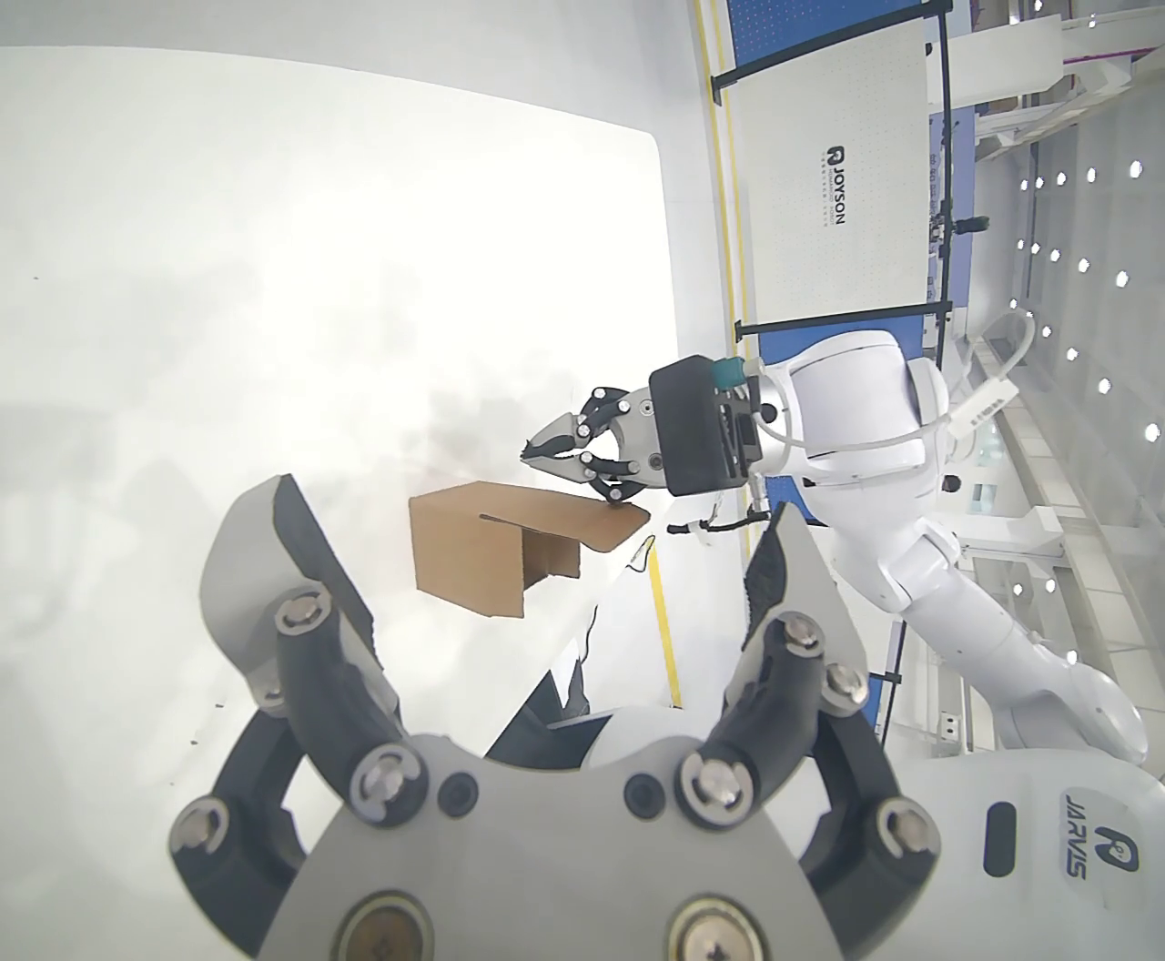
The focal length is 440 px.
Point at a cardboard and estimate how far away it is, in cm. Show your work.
Position in the image: (483, 541)
Endpoints: (515, 616), (531, 488)
Size in the image = sqrt((531 - 515)^2 + (616 - 488)^2) = 129 px
Physical size: about 9.8 cm
Depth = focal length * physical size / size in the image = 440 * 9.8 / 129 = 33.4 cm
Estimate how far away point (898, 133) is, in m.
2.054
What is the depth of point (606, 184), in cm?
54.0
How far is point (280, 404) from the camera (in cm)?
26.6
